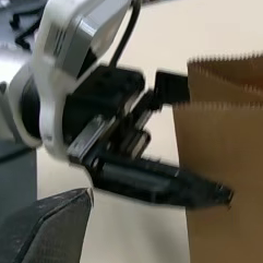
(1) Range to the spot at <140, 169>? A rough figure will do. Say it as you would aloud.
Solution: two hundred eighteen millimetres
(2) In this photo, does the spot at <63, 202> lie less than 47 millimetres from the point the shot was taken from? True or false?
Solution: false
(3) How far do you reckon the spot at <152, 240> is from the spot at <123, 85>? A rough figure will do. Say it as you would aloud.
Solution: one hundred forty-seven millimetres
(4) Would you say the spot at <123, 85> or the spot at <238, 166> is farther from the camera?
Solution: the spot at <123, 85>
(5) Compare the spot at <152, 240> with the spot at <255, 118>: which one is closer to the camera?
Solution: the spot at <255, 118>
